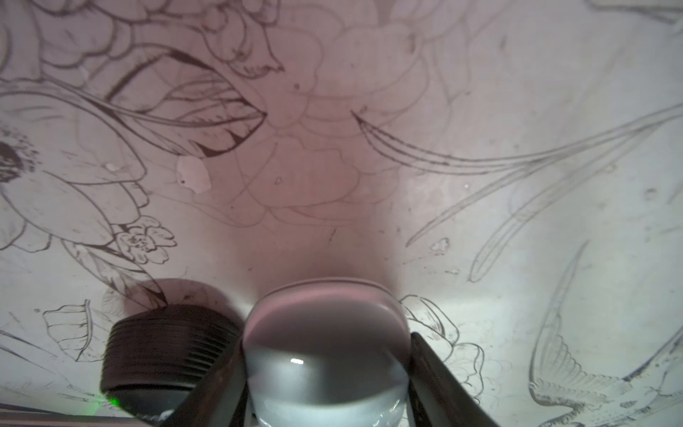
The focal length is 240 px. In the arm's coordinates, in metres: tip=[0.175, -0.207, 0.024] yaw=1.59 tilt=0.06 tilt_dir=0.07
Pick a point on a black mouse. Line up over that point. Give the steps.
Black mouse: at (166, 351)
Spot straight below the gripper: (330, 311)
Gap right in the picture: about -0.064 m
Gap up in the picture: about 0.000 m
Picture right, in the arm's axes = (cos(yaw), sin(yaw)) = (cos(1.59), sin(1.59)) = (-0.019, 1.000)
Picture up, in the arm's axes = (-sin(yaw), cos(yaw)) = (-1.000, -0.019)
Move = gap right * picture right + gap up * picture up = -0.064 * (-0.019, 1.000) + 0.000 * (-1.000, -0.019) = (0.001, -0.064) m
Target = tip + move = (0.175, -0.207) + (0.001, -0.064) = (0.176, -0.271) m
Distance to move = sqrt(0.001^2 + (-0.064)^2) = 0.064 m
Lined up already (within 0.02 m)? 0.064 >= 0.02, so no
